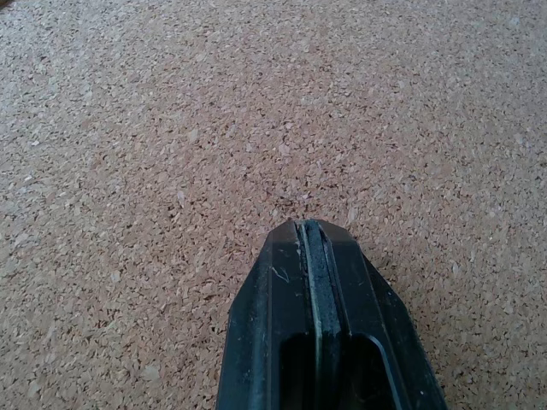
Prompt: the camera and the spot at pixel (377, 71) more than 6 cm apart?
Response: Yes.

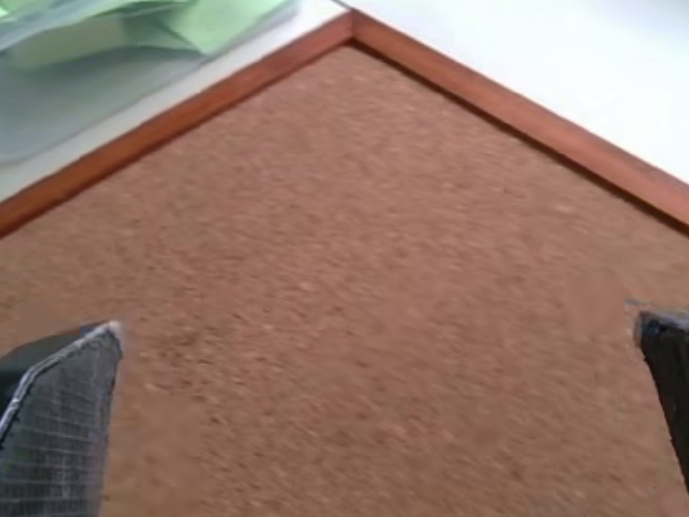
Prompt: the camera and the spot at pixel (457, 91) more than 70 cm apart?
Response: No.

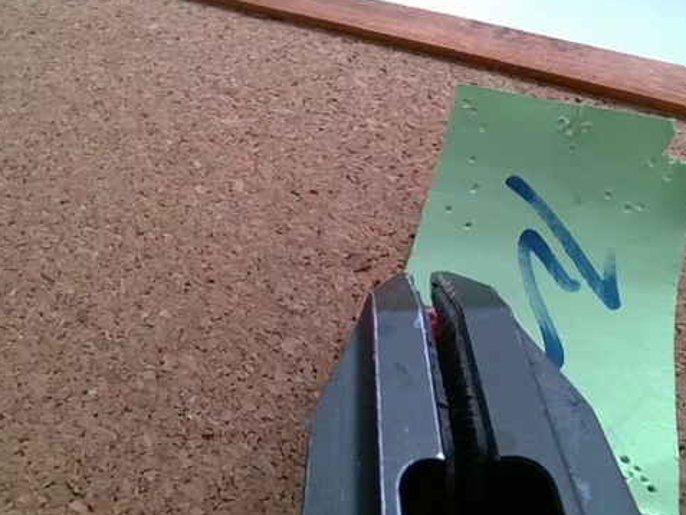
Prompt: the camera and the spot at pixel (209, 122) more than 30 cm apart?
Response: No.

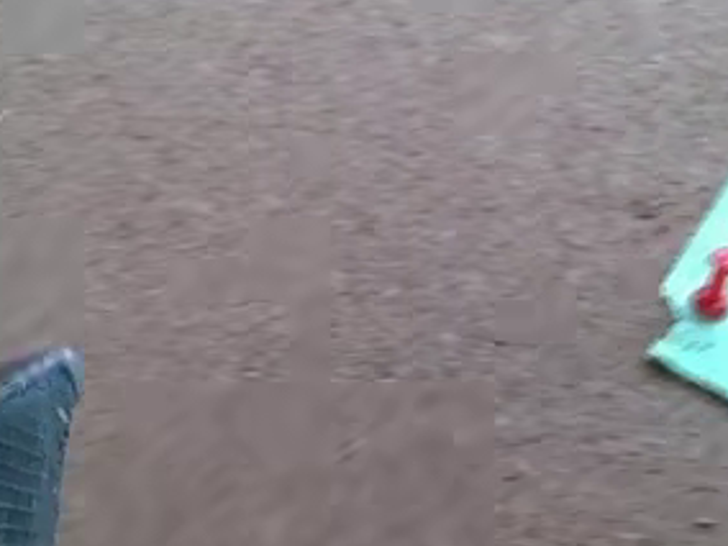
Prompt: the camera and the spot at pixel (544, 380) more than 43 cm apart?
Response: No.

